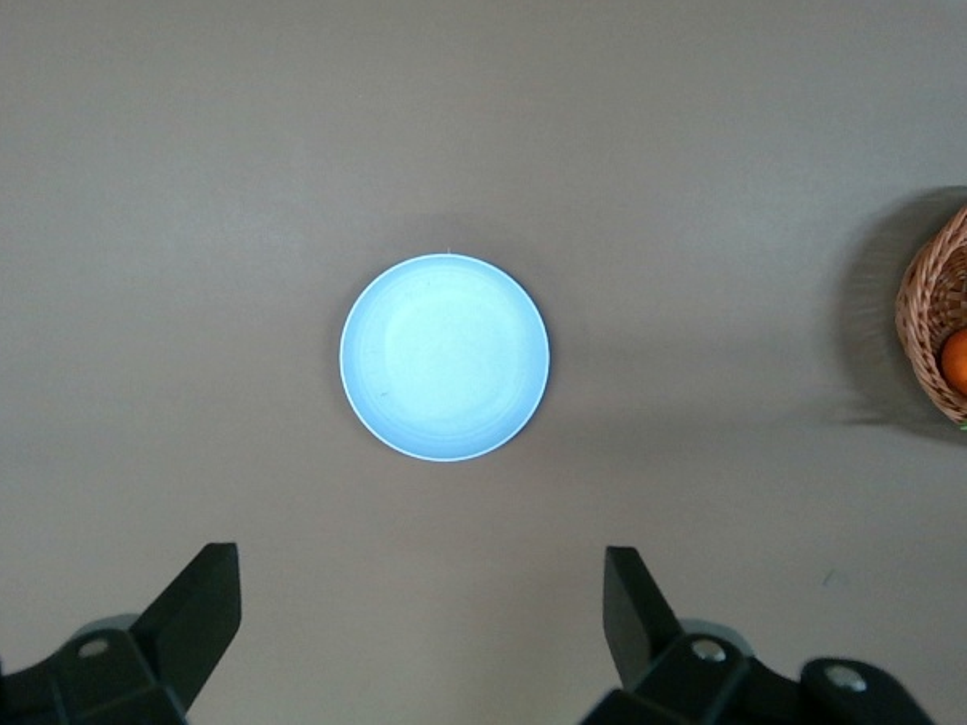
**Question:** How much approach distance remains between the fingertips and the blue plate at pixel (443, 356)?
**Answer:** About 44.7 cm

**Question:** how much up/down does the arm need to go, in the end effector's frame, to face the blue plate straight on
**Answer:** Up: 1.5 cm

